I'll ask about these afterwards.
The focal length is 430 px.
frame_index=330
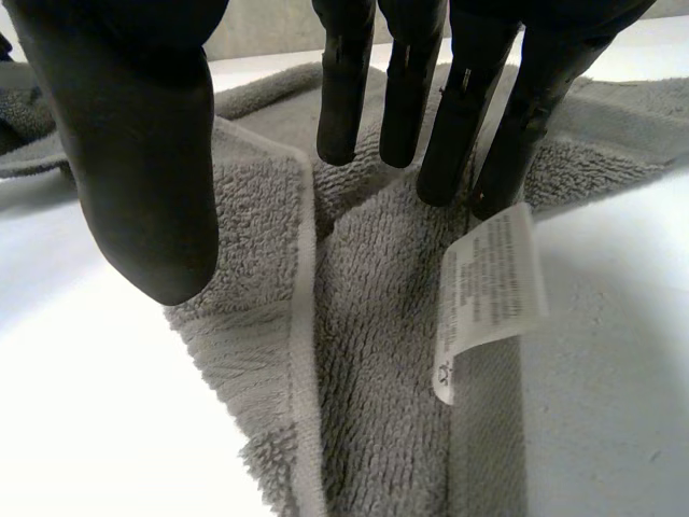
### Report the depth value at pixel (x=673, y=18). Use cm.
49.7

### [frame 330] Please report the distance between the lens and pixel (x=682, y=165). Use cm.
19.9

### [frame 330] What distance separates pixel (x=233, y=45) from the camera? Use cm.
87.5

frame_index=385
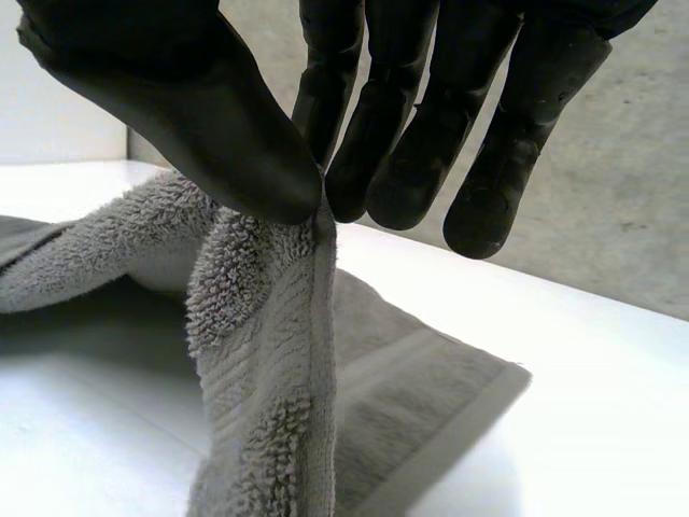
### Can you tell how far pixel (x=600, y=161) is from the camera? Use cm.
57.7

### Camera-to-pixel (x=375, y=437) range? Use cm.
27.3

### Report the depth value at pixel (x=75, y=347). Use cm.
28.2

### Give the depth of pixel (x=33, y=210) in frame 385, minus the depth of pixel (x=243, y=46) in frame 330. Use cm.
-28.4

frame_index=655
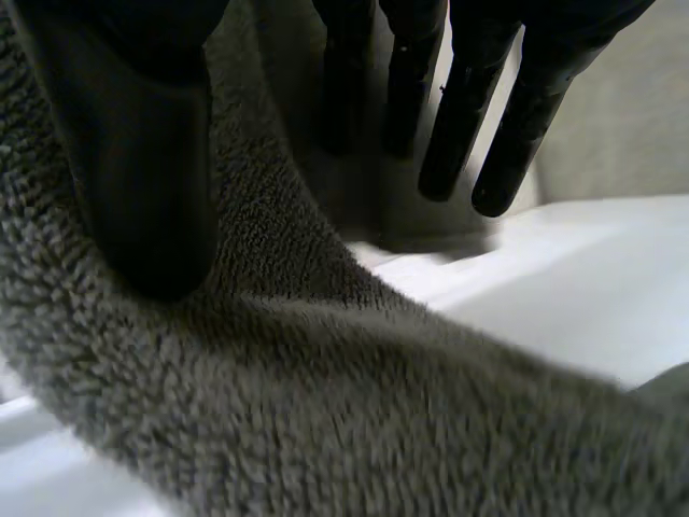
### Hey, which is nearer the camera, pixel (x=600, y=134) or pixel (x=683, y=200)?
pixel (x=683, y=200)

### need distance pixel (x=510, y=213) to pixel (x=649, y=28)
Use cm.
32.6

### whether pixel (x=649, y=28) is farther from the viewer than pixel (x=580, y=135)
No.

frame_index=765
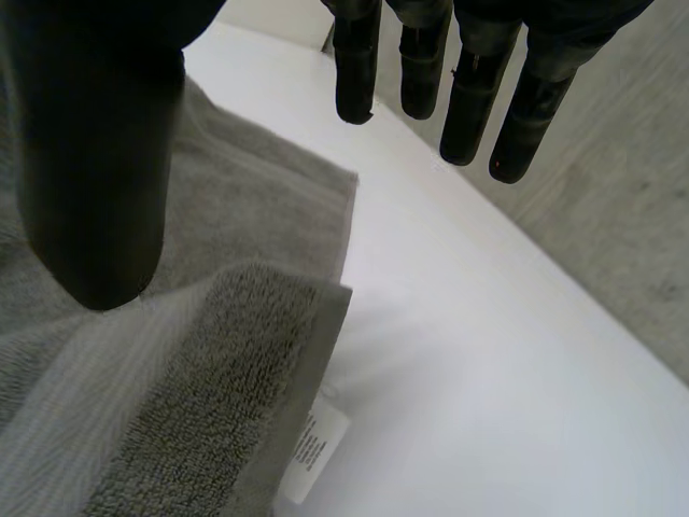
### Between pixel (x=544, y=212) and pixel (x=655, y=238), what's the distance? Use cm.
14.4

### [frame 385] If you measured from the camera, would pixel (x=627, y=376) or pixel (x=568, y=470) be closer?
pixel (x=568, y=470)

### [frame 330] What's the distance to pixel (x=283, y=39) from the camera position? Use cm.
80.2

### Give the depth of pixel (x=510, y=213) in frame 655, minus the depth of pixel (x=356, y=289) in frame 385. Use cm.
32.9

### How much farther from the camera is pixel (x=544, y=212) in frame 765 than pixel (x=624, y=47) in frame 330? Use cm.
19.6

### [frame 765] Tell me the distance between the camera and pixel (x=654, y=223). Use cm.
54.0

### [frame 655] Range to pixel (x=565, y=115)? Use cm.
71.7

